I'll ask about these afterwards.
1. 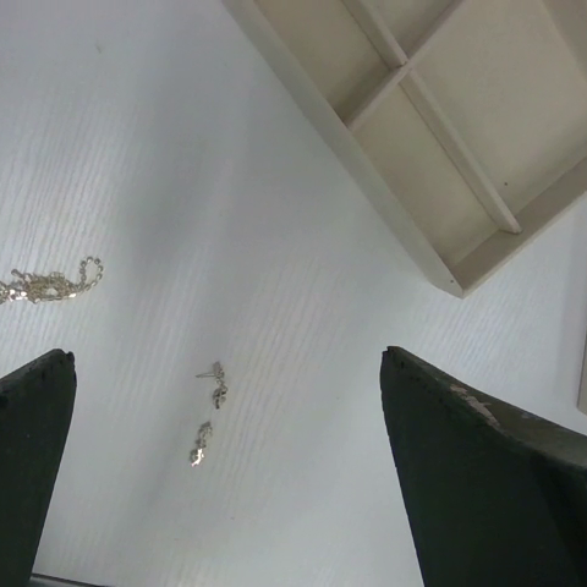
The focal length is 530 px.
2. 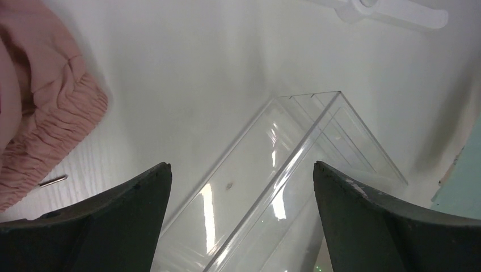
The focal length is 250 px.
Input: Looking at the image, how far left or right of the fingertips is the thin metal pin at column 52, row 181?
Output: 16.0 cm to the left, more or less.
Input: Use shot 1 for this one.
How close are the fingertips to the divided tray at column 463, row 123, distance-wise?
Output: 20.5 cm, roughly.
